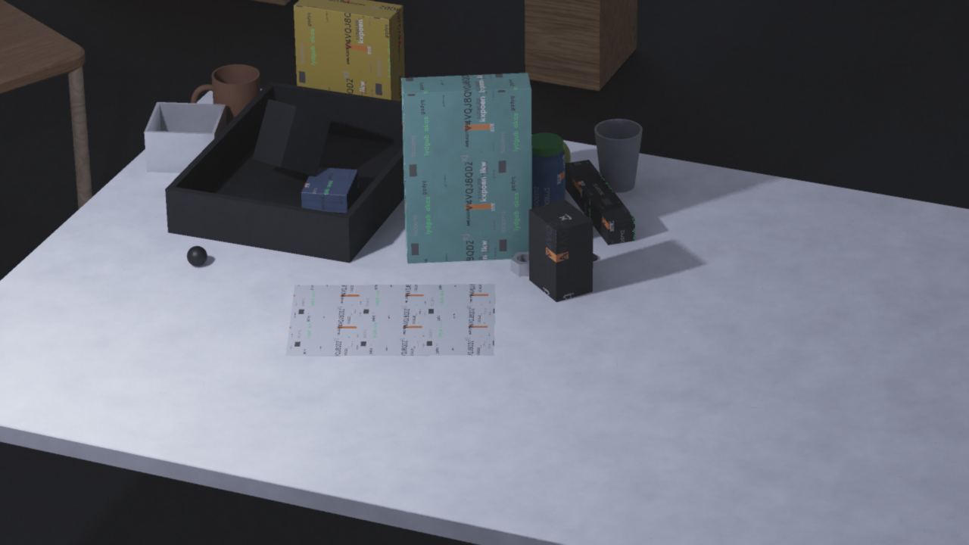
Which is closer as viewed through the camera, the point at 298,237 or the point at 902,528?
the point at 902,528

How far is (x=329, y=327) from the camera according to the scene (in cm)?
495.3

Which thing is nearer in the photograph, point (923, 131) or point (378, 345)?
point (378, 345)

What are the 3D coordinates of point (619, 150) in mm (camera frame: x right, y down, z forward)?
(208, -188, 5271)

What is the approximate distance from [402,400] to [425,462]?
0.552 feet

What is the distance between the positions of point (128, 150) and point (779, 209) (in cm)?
217.6

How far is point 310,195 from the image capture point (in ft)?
17.240

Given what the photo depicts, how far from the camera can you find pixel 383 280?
5.076m

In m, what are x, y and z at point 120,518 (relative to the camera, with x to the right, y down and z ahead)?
(-0.621, 0.420, 5.840)

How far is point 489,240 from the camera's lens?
5.112 meters

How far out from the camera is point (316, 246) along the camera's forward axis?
202.05 inches

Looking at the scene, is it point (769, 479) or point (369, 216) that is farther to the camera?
point (369, 216)

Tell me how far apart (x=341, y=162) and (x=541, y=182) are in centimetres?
41.3

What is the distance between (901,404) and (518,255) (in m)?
0.668

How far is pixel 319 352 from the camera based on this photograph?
16.044 feet

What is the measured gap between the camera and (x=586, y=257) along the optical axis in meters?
5.004

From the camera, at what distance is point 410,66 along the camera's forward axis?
741.6 cm
